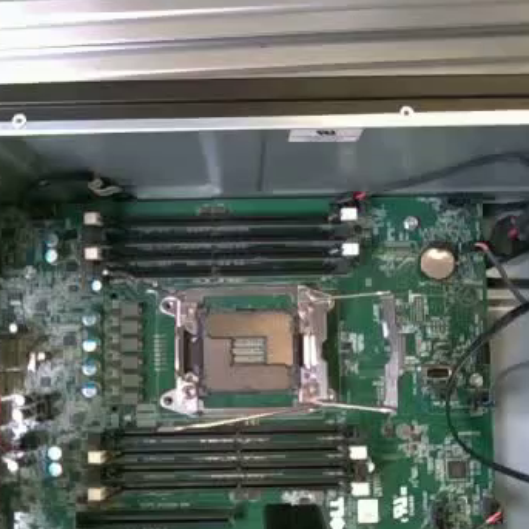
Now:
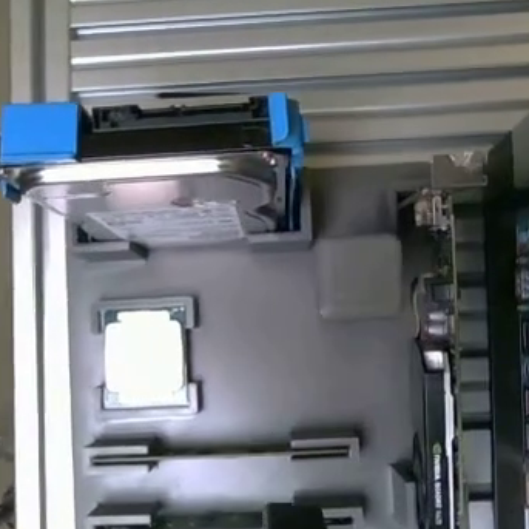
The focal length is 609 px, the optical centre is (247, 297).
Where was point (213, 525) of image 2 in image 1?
out of view
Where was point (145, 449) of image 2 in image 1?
out of view
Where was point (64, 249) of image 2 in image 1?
out of view
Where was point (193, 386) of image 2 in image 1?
out of view
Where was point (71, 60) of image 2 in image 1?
out of view
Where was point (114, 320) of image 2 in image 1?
out of view
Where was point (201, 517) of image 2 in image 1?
out of view
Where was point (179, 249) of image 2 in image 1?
out of view
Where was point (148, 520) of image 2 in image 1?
out of view
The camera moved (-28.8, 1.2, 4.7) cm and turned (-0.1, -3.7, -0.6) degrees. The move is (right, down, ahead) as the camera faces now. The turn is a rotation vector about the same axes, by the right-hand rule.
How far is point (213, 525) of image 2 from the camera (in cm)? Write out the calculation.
Match in image 1: out of view, so can't triangulate
Depth ≈ 33.2 cm
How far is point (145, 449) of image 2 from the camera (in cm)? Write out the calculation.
Match in image 1: out of view, so can't triangulate
Depth ≈ 32.0 cm
